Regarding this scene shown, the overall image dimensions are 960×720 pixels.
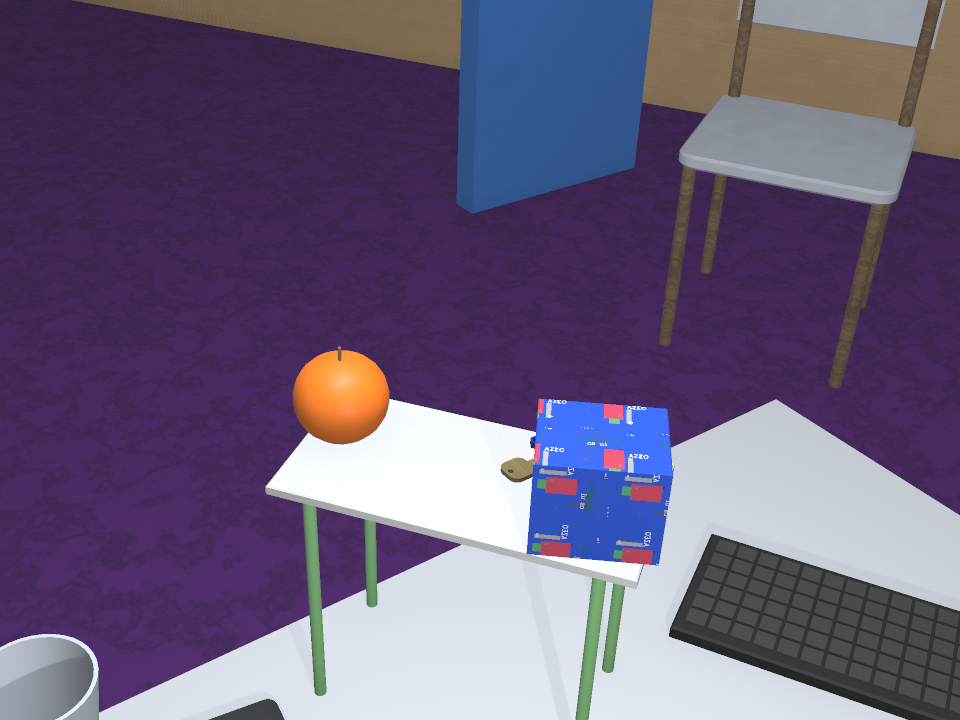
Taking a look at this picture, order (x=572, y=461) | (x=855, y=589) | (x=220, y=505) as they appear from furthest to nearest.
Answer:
(x=220, y=505)
(x=855, y=589)
(x=572, y=461)

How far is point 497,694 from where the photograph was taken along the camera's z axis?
89.6 centimetres

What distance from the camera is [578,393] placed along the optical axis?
2412 mm

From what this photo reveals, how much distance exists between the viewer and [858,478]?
1.141 metres

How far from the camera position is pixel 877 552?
1.050 metres

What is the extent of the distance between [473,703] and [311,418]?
0.271 metres

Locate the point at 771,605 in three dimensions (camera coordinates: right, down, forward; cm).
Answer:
(24.6, 20.7, 96.4)

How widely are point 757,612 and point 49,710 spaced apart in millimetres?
561

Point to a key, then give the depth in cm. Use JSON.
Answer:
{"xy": [517, 469], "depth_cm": 79.5}

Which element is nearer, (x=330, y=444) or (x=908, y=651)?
(x=330, y=444)

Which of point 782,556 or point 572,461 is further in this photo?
point 782,556

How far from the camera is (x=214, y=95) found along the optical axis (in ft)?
12.499

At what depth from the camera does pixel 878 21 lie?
2435 millimetres

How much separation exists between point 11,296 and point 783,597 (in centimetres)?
219.4

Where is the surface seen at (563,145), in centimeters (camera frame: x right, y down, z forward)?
(23.3, -59.9, 319.8)

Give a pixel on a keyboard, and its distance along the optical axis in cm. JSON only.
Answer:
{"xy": [824, 630], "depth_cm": 94.2}

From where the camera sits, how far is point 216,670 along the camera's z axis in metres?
0.906

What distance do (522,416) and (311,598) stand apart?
151.9 centimetres

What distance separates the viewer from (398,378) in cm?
243.6
